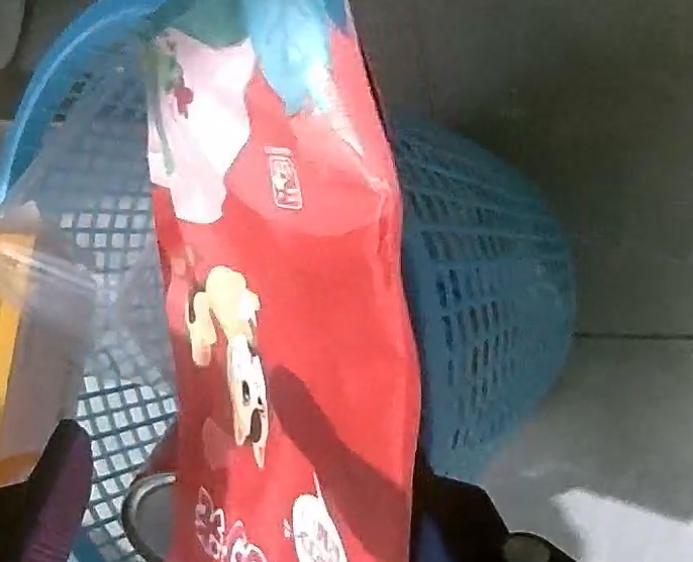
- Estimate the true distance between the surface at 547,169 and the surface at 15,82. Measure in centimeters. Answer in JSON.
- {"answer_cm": 35.2}
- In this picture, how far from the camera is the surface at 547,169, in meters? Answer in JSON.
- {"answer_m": 0.307}
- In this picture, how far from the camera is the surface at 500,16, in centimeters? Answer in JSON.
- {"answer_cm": 31.6}
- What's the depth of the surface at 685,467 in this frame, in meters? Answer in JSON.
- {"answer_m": 0.269}
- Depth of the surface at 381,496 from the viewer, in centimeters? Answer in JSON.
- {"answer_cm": 8.4}
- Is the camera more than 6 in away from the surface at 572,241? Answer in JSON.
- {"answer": true}
